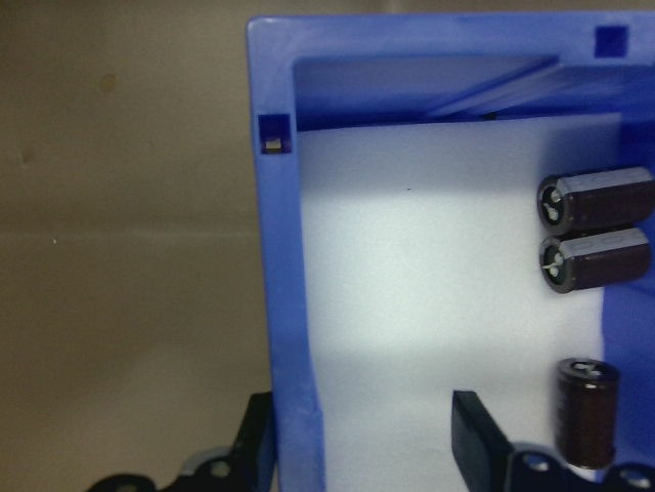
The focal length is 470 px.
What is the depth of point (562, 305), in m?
0.263
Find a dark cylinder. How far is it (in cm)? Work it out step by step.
Position in the image: (587, 381)
Opposite edges: (586, 467), (588, 359)
Size in the image = √((588 − 586)² + (467 − 359)²) = 108 px
Real size ≈ 5.5 cm
Depth = focal length × real size / size in the image = 470 × 5.5 / 108 = 23.9 cm
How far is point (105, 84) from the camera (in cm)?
24.7
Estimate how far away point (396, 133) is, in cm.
24.5
